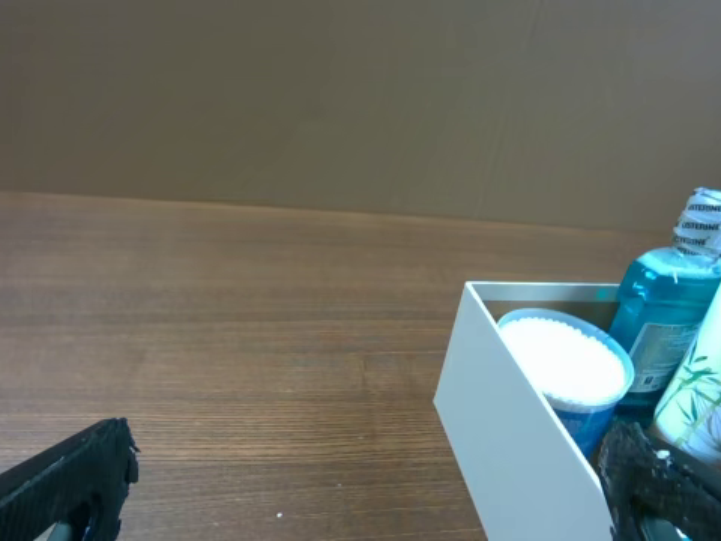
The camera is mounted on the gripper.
<question>distance from camera to the spot at pixel x=355, y=120?</question>
<answer>approximately 57 cm</answer>
<question>What's the camera depth reading for the jar at pixel x=567, y=368?</question>
<answer>approximately 27 cm</answer>
<question>the depth at the spot at pixel x=446, y=421?</question>
<answer>approximately 33 cm</answer>
